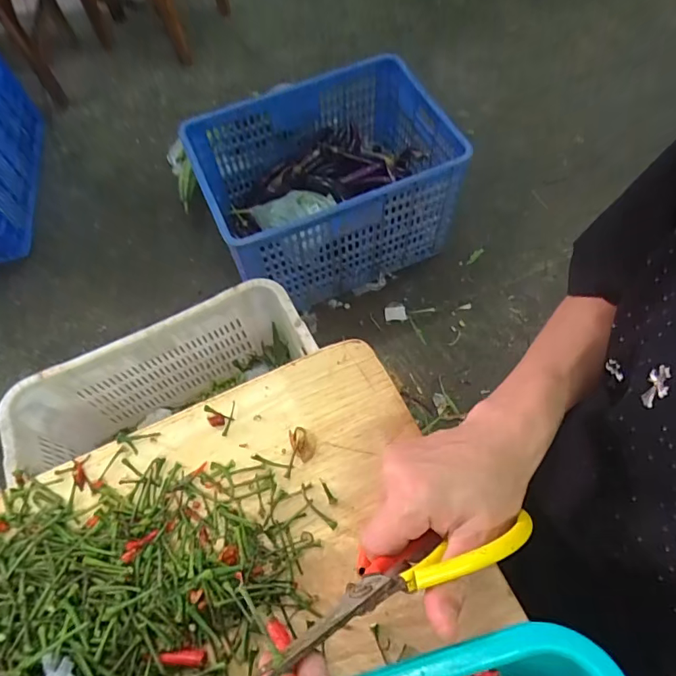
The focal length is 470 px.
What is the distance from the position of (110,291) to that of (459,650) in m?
1.372

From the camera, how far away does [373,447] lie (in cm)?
39.8

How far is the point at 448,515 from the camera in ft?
0.920

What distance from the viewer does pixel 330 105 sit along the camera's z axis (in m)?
1.335

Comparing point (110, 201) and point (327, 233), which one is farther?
point (110, 201)

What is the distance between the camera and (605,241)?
0.351m

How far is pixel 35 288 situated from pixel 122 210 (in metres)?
0.344

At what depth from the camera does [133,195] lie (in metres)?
1.518

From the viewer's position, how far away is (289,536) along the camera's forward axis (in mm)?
370

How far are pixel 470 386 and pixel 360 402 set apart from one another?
0.815 meters

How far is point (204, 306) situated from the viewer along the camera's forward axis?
1.019 metres

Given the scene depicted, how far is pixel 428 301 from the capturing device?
52.52 inches

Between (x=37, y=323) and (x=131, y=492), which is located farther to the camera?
(x=37, y=323)

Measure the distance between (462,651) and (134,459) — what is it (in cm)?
29.1

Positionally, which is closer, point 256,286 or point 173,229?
point 256,286

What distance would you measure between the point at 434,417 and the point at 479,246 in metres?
0.555

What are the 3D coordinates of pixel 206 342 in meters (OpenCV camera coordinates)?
(-0.304, 0.011, 1.101)

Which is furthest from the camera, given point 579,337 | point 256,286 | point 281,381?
point 256,286

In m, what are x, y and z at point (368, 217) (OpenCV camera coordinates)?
(0.071, -0.282, 1.109)

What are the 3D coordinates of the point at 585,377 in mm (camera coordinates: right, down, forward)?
(189, 30, 363)

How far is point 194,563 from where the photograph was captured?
359 millimetres

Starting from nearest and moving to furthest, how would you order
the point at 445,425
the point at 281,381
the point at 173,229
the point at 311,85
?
1. the point at 281,381
2. the point at 445,425
3. the point at 311,85
4. the point at 173,229

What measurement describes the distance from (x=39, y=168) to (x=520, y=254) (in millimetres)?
1624
